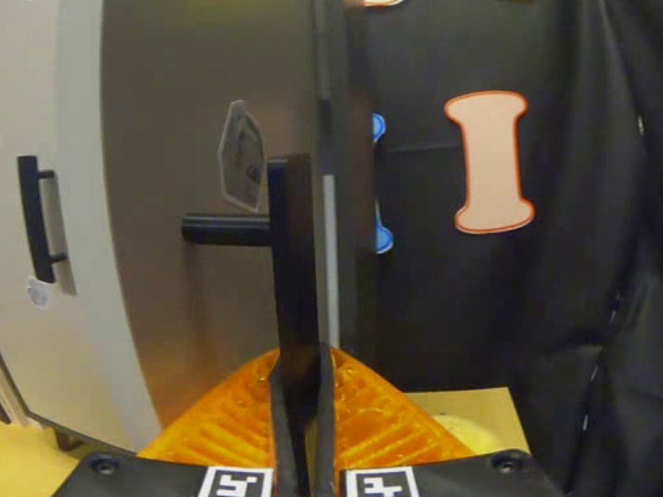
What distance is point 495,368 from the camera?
84.8cm

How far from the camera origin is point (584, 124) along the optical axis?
0.67 m

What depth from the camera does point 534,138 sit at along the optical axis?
70.7cm

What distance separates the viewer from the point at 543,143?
705 millimetres

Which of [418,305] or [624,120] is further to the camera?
[418,305]

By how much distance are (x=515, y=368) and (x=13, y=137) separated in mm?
952

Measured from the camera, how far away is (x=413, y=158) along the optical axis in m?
0.77

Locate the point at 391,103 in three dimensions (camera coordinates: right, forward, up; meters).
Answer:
(0.118, 0.748, 0.309)

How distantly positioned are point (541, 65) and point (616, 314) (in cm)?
59.2

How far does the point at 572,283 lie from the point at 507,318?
0.16 metres

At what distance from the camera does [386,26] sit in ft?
2.31

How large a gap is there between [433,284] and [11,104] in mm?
789

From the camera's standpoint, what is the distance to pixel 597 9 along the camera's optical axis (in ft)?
1.89

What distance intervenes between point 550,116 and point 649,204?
27.7cm

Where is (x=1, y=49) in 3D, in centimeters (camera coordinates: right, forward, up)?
(-14.9, 12.4, 9.3)

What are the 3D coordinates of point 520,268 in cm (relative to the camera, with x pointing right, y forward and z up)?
(37.1, 77.5, -5.9)

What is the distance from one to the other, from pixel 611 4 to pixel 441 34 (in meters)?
0.37

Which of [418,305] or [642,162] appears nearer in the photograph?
[642,162]

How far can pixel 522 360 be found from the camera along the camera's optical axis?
825 mm

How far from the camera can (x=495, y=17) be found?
2.161 ft
